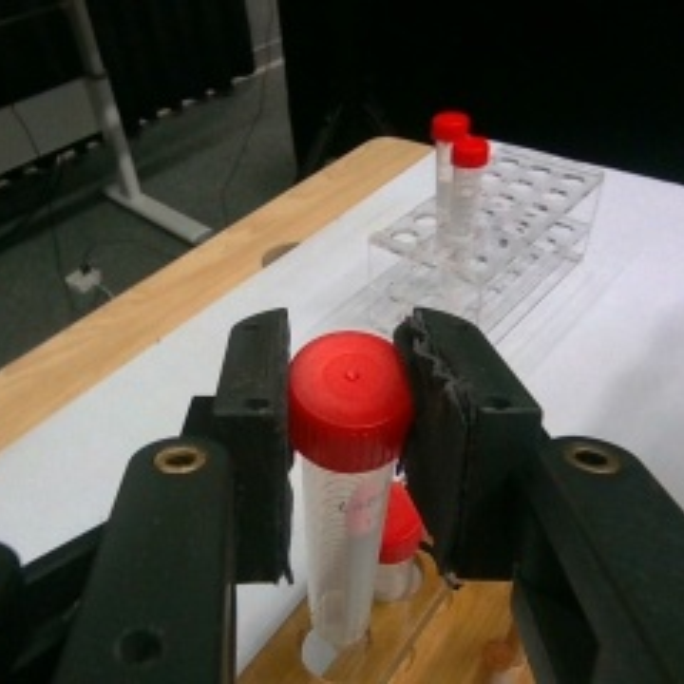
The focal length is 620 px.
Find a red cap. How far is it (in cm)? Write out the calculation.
Location: (351, 400)
Edge pixels: (350, 332), (350, 471)
Span in pixels = 471 - 332 = 139 px
True span: about 2.1 cm
Depth = focal length * true span / span in pixels = 620 * 2.1 / 139 = 9.4 cm
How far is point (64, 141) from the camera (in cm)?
172.1
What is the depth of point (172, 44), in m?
2.270
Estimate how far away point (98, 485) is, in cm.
35.0
